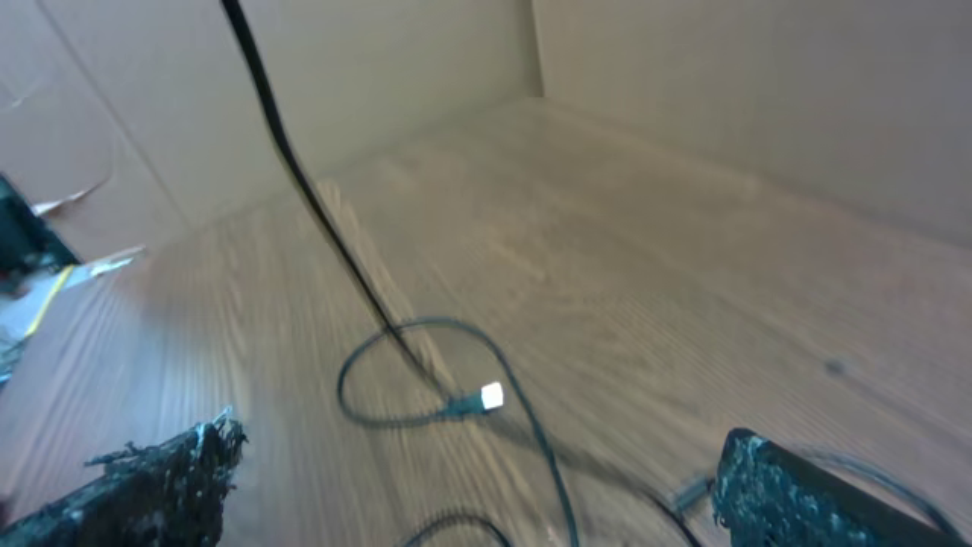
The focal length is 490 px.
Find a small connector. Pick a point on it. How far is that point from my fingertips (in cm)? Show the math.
Where the fingertips would meet: pixel (480, 451), depth ≈ 9.5 cm
Small connector: pixel (483, 401), depth ≈ 36.2 cm
Forward = object depth - fingertip depth = 36.2 - 9.5 = 26.7 cm
Right of the fingertips ≈ 0.1 cm
Down from the fingertips ≈ 6.1 cm
Distance = √(forward² + right² + down²) = √(26.7² + 0.1² + 6.1²) = 27.4 cm
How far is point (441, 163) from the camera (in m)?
0.739
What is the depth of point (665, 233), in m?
0.474
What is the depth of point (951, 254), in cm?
36.9
